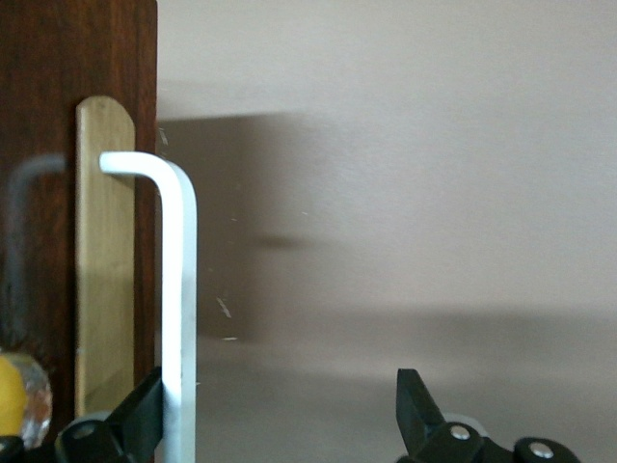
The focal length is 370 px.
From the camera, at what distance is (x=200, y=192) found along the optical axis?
0.946 feet

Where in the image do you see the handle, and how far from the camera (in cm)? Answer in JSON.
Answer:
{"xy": [179, 289], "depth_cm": 12.6}

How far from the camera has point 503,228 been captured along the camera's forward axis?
0.806ft

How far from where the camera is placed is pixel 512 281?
245 mm

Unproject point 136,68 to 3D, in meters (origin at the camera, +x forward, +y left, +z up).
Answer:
(0.162, 0.076, 0.073)

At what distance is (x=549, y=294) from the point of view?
24.1 centimetres

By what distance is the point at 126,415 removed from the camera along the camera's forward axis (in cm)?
11.6

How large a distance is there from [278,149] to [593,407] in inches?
10.67

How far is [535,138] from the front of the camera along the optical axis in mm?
241

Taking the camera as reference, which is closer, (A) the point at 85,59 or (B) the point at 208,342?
(A) the point at 85,59

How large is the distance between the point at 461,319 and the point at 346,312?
7.8cm

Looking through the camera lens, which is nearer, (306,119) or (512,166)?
(512,166)

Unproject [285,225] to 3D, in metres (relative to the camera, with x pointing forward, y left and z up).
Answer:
(0.275, 0.019, 0.008)

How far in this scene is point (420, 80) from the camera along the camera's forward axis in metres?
0.254

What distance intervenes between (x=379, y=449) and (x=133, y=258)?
0.717 ft

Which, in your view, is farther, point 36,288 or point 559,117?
point 559,117

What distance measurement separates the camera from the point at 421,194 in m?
0.256

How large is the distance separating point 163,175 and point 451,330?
0.693 feet
